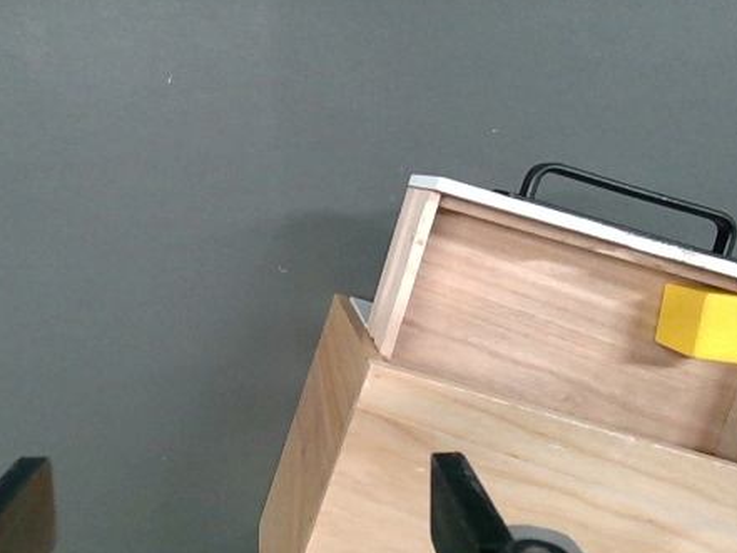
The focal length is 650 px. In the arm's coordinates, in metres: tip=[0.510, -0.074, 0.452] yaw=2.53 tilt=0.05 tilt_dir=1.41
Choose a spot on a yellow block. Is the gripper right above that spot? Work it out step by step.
Yellow block: at (709, 324)
Spot straight below the gripper: (264, 252)
Error right in the image ≈ 0.322 m
Error up in the image ≈ -0.038 m
Image right, in the arm's axes = (cos(yaw), sin(yaw)) = (cos(2.53), sin(2.53)) = (-0.819, 0.574)
Image up, in the arm's axes = (-sin(yaw), cos(yaw)) = (-0.574, -0.819)
Move = error right × image right + error up × image up = 0.322 × (-0.819, 0.574) + (-0.038) × (-0.574, -0.819) = (-0.242, 0.216) m
New position = tip + move = (0.510, -0.074) + (-0.242, 0.216) = (0.268, 0.142) m
Distance to move = √((-0.242)² + 0.216²) = 0.324 m
Lined up (within 0.02 m)? 0.324 ≥ 0.02, so no
